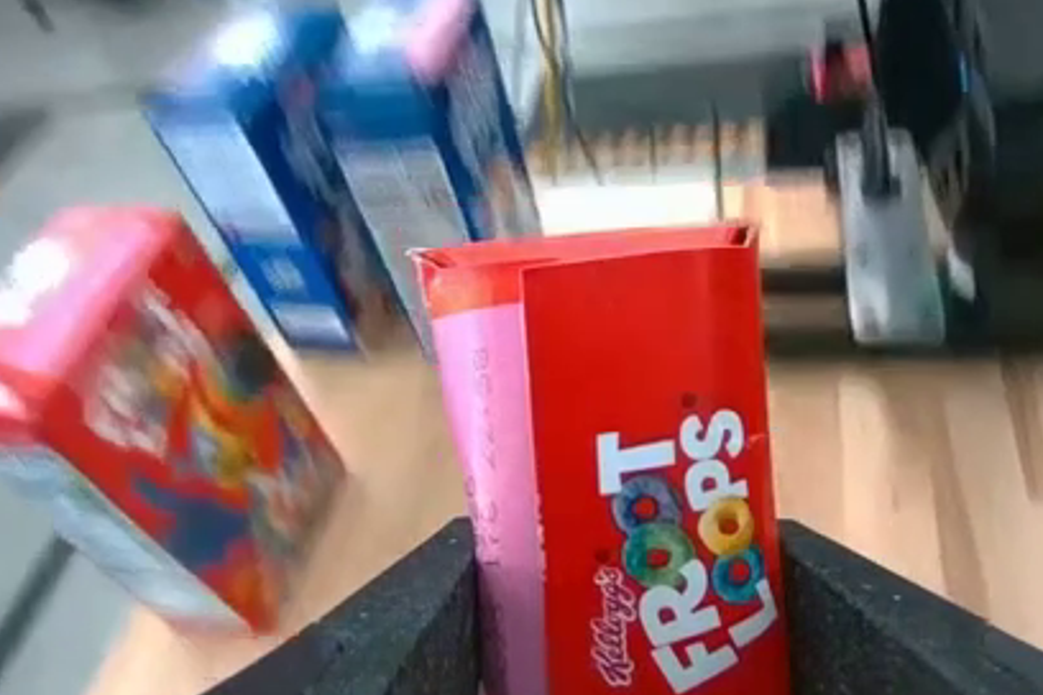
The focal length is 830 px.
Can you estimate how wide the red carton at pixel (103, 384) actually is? 81mm
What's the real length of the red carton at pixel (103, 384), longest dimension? 121mm
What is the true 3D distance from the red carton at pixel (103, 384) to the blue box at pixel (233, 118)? 109mm
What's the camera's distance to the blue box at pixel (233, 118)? 268mm
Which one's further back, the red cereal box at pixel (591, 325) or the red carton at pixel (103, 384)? the red carton
